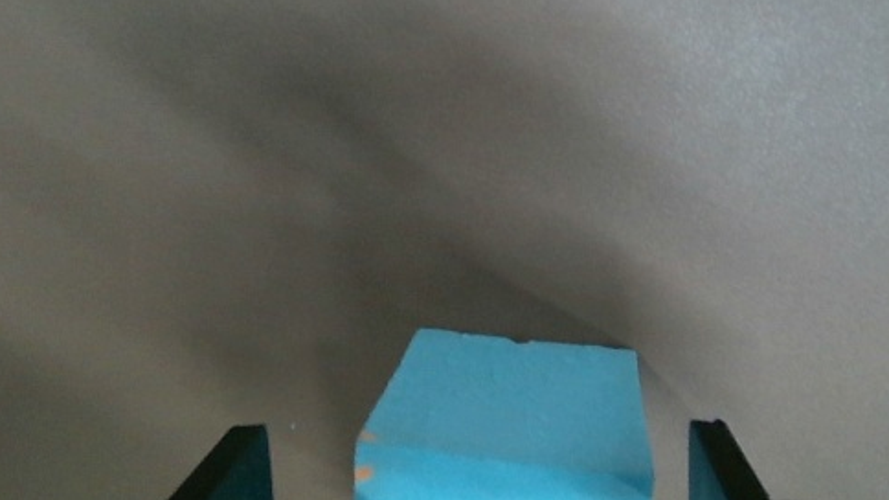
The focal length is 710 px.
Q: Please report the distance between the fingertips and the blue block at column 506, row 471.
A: About 27 mm straight-line.
